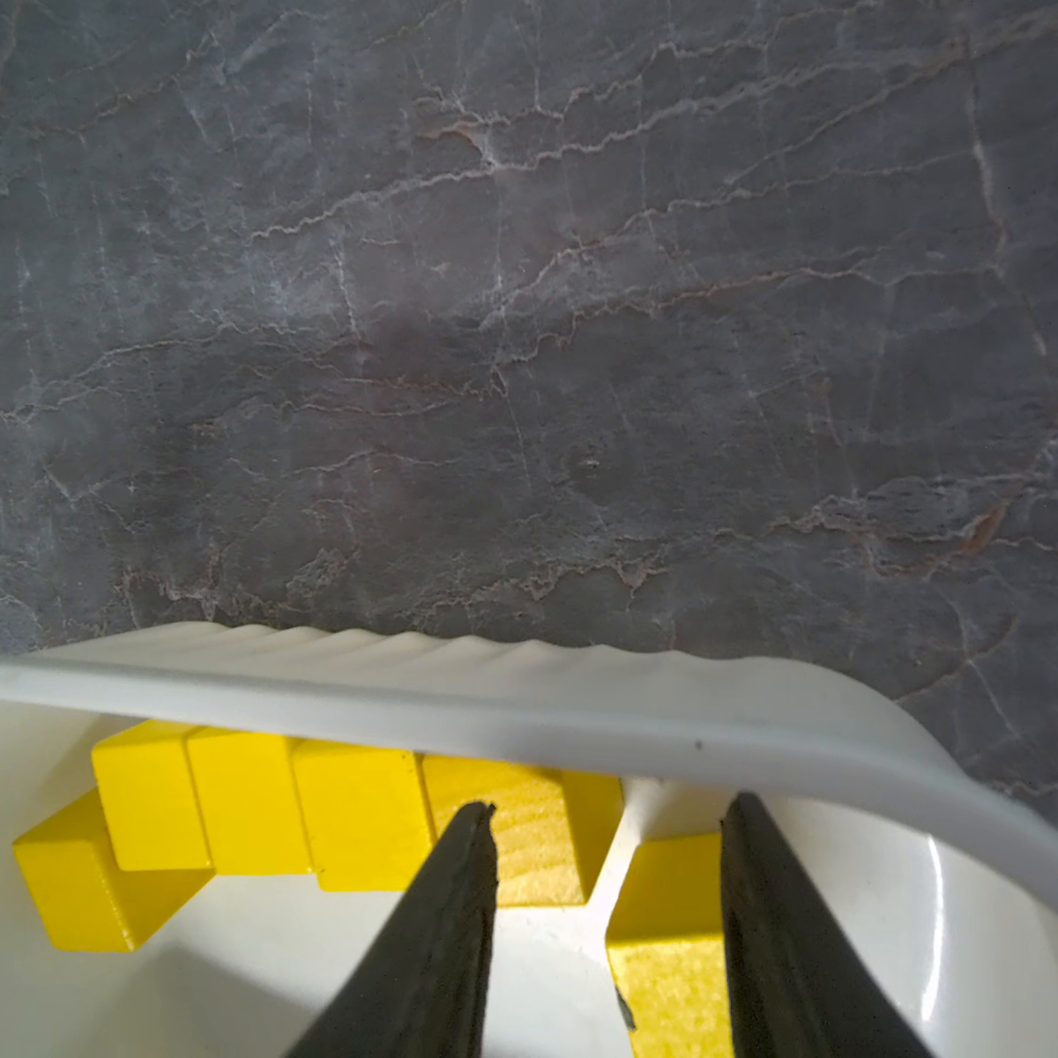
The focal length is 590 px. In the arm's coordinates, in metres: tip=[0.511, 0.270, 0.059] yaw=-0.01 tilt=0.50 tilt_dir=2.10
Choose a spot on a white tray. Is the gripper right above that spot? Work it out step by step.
White tray: pixel (502, 714)
Going straight down, the gripper lands at: (655, 740)
Error right in the image ≈ -0.007 m
Error up in the image ≈ 0.028 m
Image right, in the arm's axes = (cos(yaw), sin(yaw)) = (cos(-0.01), sin(-0.01)) = (1.000, -0.010)
Image up, in the arm's axes = (-sin(yaw), cos(yaw)) = (0.010, 1.000)
Move = error right × image right + error up × image up = -0.007 × (1.000, -0.010) + 0.028 × (0.010, 1.000) = (-0.007, 0.028) m
Goal = tip + move = (0.511, 0.270) + (-0.007, 0.028) = (0.504, 0.298) m
Length of the move = √((-0.007)² + 0.028²) = 0.029 m
Lined up (within 0.02 m)? 0.029 ≥ 0.02, so no
